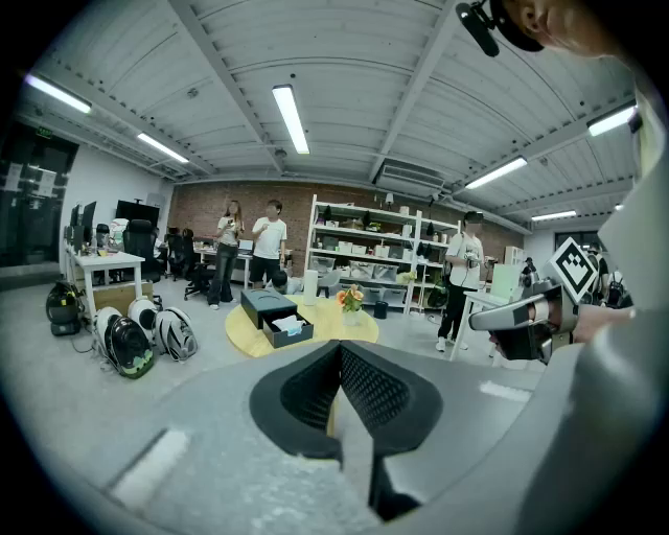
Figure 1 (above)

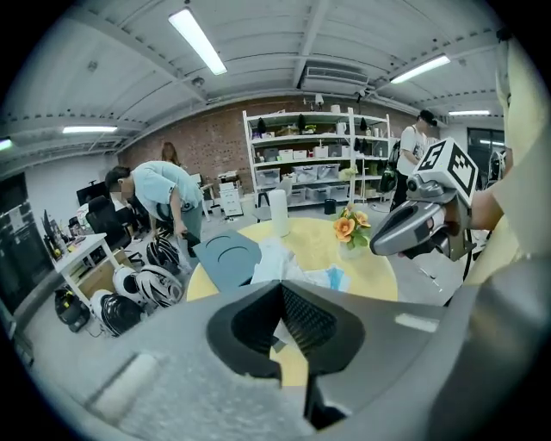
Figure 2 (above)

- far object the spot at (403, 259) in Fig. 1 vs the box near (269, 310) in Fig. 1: The spot at (403, 259) in Fig. 1
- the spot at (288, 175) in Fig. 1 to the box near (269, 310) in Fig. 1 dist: 12.0 ft
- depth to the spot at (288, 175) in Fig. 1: 10.8 ft
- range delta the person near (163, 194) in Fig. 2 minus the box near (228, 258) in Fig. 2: 1.4 ft
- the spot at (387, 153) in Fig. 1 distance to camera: 7.4 ft
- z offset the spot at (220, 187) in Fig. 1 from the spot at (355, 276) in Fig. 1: 1.9 ft
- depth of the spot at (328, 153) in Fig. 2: 7.7 ft
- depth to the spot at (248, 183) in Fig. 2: 9.7 ft
